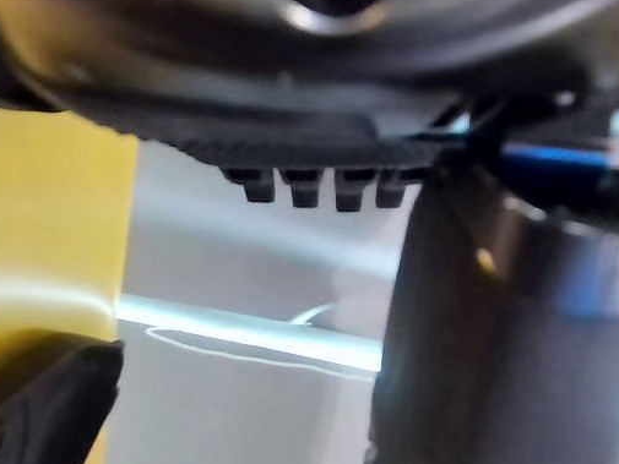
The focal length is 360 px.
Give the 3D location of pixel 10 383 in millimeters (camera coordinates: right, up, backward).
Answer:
(-167, -85, -213)

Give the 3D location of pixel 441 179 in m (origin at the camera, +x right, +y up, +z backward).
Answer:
(0.022, 0.009, -0.060)

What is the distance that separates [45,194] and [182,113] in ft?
0.81

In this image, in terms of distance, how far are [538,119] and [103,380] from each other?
33.7cm

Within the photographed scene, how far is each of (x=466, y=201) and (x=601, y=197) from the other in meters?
0.02

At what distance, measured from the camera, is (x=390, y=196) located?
0.414 ft

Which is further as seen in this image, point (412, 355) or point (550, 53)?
point (412, 355)

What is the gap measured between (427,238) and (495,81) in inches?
1.01

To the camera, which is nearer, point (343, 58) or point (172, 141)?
point (343, 58)

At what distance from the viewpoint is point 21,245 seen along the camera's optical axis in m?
0.24

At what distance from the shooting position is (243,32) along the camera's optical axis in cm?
4.3

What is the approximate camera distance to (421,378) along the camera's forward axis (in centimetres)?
6.0

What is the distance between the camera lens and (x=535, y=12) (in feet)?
0.13

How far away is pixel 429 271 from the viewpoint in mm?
59

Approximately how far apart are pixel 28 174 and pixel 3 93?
0.355 ft

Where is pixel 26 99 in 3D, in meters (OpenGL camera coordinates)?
(-0.112, 0.053, -0.153)

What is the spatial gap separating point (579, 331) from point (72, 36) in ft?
0.23

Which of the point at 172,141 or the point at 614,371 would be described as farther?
the point at 172,141

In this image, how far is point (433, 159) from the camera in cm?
6.4

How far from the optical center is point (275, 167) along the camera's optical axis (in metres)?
0.08

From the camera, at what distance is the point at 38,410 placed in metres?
0.23
